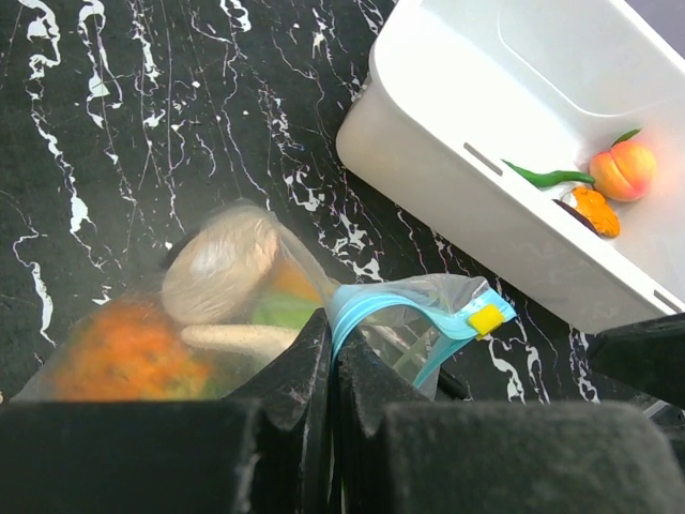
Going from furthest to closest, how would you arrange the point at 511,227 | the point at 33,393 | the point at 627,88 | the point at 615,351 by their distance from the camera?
the point at 627,88 → the point at 511,227 → the point at 33,393 → the point at 615,351

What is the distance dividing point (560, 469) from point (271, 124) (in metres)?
0.432

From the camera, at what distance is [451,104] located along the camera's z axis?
0.534 m

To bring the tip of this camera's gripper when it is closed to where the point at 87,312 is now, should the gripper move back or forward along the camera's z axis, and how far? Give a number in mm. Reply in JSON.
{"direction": "forward", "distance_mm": 176}

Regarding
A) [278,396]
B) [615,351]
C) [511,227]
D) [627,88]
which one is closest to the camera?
[278,396]

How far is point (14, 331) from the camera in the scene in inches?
11.97

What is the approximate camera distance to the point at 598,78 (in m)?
0.551

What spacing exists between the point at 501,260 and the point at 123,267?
13.42 inches

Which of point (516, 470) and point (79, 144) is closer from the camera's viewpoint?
point (516, 470)

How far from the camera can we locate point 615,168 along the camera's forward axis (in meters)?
0.571

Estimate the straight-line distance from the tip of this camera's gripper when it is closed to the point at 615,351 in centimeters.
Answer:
10.1

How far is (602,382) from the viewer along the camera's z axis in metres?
0.534

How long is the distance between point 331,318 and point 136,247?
26.9 centimetres

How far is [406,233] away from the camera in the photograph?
46.6 centimetres

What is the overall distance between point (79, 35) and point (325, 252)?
0.271 m

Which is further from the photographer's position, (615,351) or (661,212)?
(661,212)

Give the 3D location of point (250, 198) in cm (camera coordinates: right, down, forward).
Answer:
(-8.0, -5.1, 40.3)

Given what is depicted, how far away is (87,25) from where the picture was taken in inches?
15.00

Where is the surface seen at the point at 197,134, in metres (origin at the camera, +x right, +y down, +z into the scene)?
(-0.125, -0.106, 0.398)

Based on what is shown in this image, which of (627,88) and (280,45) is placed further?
(627,88)

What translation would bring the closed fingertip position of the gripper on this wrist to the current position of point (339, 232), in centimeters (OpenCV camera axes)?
(0.0, -4.3, 28.4)

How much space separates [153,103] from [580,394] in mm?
525

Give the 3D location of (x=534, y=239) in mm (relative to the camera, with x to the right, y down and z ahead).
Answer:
(164, -15, 394)

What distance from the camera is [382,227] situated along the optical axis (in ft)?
1.496

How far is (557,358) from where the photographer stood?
0.511 meters

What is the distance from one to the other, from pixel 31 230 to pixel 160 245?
0.086 meters

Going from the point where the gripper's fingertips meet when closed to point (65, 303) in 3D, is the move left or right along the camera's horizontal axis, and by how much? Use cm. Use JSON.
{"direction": "left", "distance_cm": 19.2}
